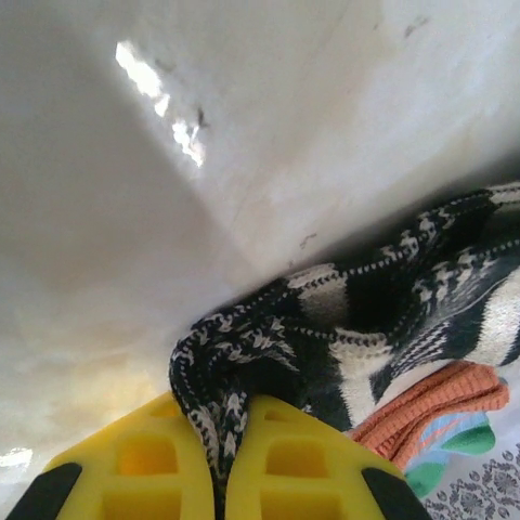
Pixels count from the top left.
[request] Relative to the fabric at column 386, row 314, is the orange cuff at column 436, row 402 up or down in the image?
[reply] down
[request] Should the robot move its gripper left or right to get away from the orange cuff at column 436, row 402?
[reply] left
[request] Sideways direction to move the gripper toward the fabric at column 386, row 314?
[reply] right
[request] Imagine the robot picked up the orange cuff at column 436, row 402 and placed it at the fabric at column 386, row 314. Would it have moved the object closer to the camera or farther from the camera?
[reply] closer
